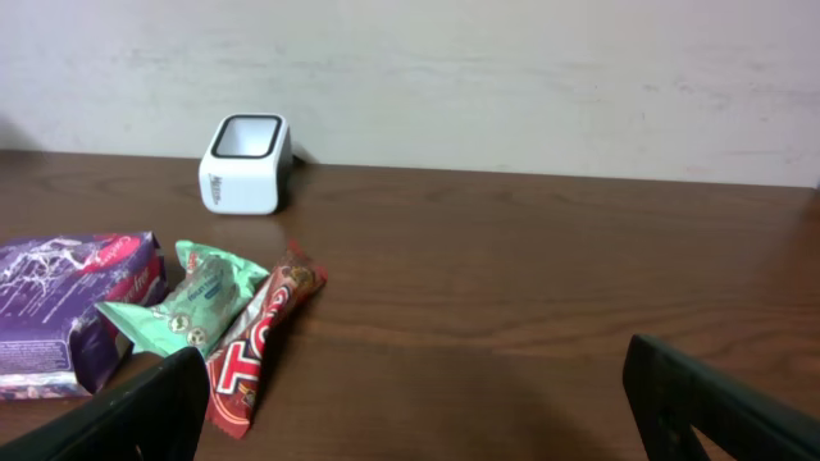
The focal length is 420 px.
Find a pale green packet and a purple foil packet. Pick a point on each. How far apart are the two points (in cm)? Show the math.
Pale green packet: pixel (188, 319), depth ~ 28.3 cm
Purple foil packet: pixel (64, 270), depth ~ 29.5 cm
Offset in the image plane ~ 10.1 cm
Depth offset = 29.5 - 28.3 = 1.2 cm
Total distance = sqrt(offset in the image plane**2 + depth offset**2) = sqrt(10.1**2 + 1.2**2) = 10.2 cm
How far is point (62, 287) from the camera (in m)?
0.282
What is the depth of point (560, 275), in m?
0.399
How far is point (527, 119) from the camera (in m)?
0.568
